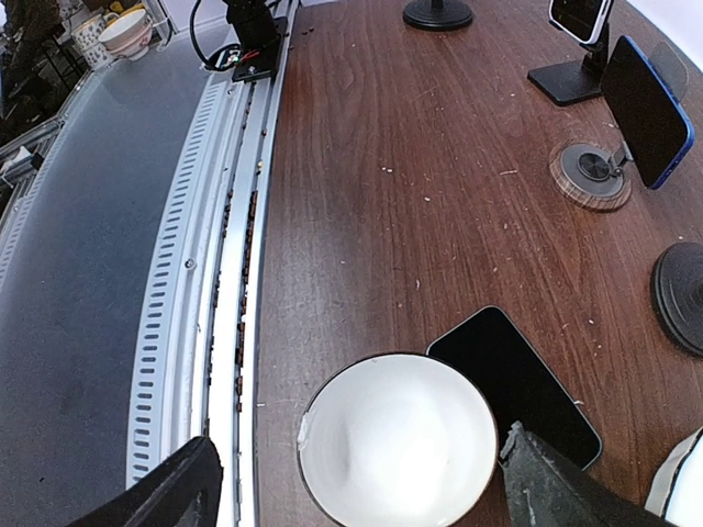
Question: Tell me if the phone at (657,131) is further right than the fingers. Yes or no?
Answer: Yes

Question: Looking at the image, how far left or right of the fingertips is the white bowl at (399,436)? Round it.
Answer: Right 2 cm

